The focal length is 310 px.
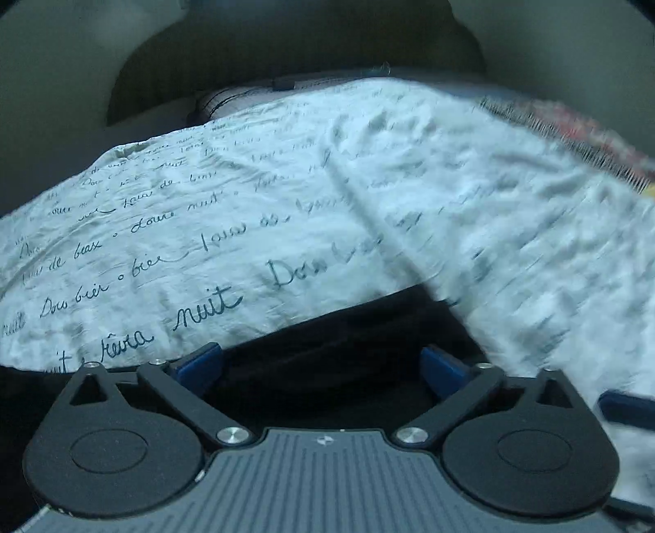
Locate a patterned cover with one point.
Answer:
[573,130]

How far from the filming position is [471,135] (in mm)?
343

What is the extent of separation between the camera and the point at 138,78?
786mm

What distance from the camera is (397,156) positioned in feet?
0.963

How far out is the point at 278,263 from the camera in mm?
183

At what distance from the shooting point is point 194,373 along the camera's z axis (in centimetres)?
10.2

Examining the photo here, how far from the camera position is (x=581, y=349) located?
12.3 cm

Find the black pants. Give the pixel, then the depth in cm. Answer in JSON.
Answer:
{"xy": [344, 349], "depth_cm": 13.3}

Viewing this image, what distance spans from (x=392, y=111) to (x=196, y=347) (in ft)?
1.404

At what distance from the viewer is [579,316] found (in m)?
0.141

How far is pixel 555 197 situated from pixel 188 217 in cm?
35.1

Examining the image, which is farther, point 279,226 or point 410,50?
point 410,50

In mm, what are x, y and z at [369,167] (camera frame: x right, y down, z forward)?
(39, -104, 275)

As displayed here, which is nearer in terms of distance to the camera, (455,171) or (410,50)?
(455,171)

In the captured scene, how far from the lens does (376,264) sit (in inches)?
7.08

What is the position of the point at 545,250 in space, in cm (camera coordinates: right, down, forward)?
(16.1, -1.9, 18.2)

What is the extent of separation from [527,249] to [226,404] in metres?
0.211

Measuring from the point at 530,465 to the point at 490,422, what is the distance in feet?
0.059

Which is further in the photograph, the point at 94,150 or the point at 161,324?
the point at 94,150

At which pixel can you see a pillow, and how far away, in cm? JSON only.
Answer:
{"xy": [237, 99], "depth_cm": 76.2}
